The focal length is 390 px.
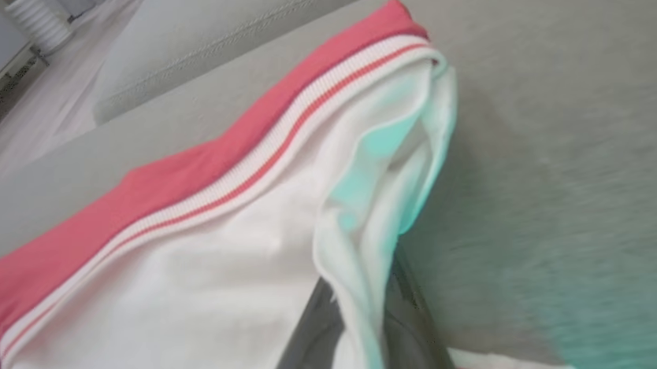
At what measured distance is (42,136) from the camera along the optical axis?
5.831 feet

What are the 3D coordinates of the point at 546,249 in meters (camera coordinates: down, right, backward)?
(0.016, 0.055, -0.093)

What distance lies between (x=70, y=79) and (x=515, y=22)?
2574 mm

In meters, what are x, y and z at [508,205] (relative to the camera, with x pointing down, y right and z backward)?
(0.006, 0.051, -0.106)

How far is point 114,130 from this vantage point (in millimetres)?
300

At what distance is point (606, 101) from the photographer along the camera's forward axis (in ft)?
0.38

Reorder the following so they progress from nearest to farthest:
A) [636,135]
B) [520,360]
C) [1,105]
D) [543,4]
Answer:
1. [520,360]
2. [636,135]
3. [543,4]
4. [1,105]

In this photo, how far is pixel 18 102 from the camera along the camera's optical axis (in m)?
2.47

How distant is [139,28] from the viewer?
57.7 cm

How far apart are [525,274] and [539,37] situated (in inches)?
4.06

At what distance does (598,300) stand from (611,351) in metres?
0.01

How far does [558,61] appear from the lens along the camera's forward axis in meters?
0.14

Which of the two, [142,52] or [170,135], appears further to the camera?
[142,52]

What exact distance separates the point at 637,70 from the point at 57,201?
31.0cm

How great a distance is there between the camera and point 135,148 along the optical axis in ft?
0.84

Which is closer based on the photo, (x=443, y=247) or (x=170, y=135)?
(x=443, y=247)

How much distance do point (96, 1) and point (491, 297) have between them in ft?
14.11

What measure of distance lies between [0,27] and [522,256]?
3367 millimetres

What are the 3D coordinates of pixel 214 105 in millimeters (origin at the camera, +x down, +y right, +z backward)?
(-47, -67, -242)

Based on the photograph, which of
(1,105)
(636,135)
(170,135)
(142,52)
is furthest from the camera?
(1,105)

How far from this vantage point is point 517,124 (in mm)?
123

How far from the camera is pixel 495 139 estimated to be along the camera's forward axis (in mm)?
123
